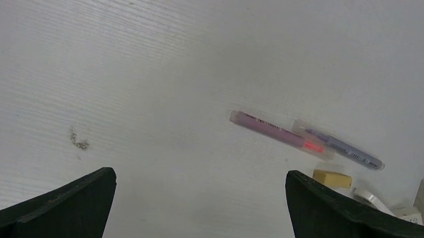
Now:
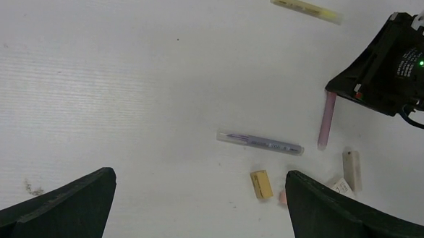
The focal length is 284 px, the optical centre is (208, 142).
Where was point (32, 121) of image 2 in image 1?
[90, 59]
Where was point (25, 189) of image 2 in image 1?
[69, 139]
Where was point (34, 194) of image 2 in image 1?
[78, 146]
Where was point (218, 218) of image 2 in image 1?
[269, 218]
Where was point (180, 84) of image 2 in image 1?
[270, 54]
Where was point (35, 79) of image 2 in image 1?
[102, 6]
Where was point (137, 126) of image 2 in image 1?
[209, 94]
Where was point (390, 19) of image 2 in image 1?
moved
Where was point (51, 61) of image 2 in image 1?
out of view
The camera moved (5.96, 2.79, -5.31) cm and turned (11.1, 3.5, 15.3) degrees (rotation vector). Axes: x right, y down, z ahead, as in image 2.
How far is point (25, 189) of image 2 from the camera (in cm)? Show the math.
In image 1: (69, 139)
Lens distortion: small
Without the rotation = (69, 139) rotated by (-11.1, -3.5, -15.3) degrees = (54, 237)
Parallax in y = 237 − 189 = 48 px
Pixels from centre = 237 − 142 = 95 px
Depth = (focal length × move down − pixels from centre × move ahead) / parallax = (284 × 2.79 − 95 × (-5.31)) / 48 = (792.36 − (-504.45)) / 48 = 1296.81 / 48 = 27.0 cm
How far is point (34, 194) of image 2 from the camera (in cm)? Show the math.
In image 1: (78, 146)
Lens distortion: small
Without the rotation = (78, 146) rotated by (-11.1, -3.5, -15.3) degrees = (65, 242)
Parallax in y = 242 − 194 = 48 px
Pixels from centre = 242 − 142 = 100 px
Depth = (focal length × move down − pixels from centre × move ahead) / parallax = (284 × 2.79 − 100 × (-5.31)) / 48 = (792.36 − (-531)) / 48 = 1323.36 / 48 = 27.6 cm
